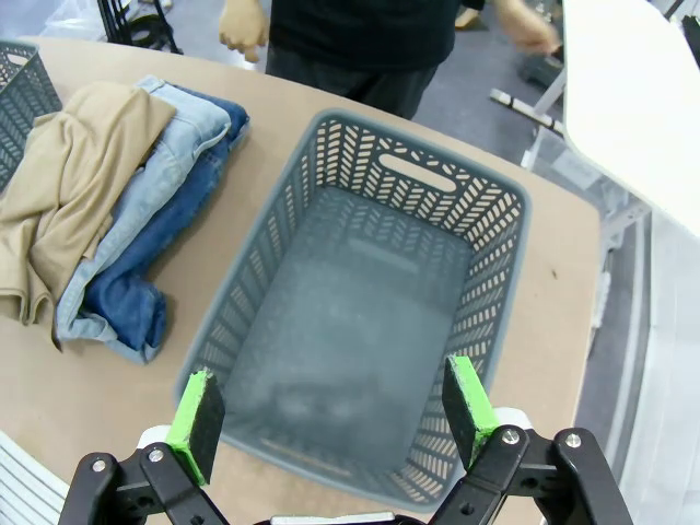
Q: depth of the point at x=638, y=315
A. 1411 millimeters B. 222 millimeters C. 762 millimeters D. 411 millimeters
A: A. 1411 millimeters
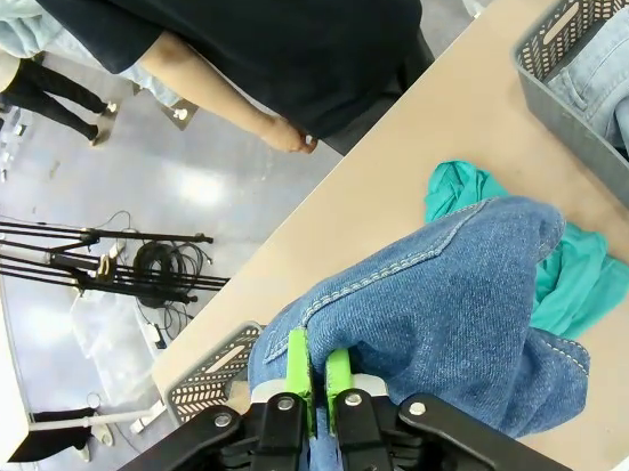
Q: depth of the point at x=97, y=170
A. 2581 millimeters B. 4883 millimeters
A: A. 2581 millimeters
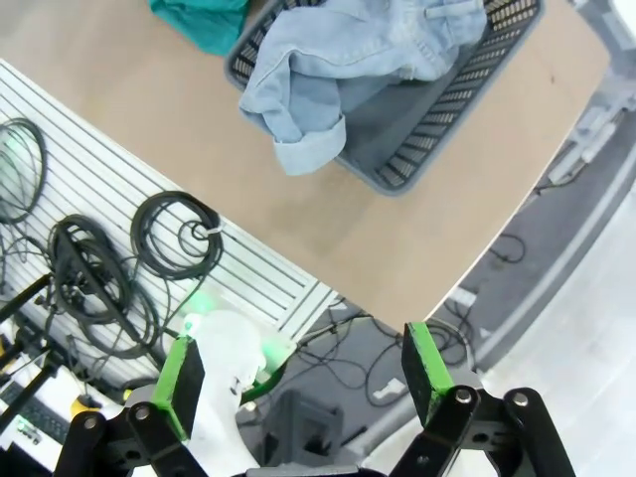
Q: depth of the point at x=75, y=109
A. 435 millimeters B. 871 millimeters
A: A. 435 millimeters
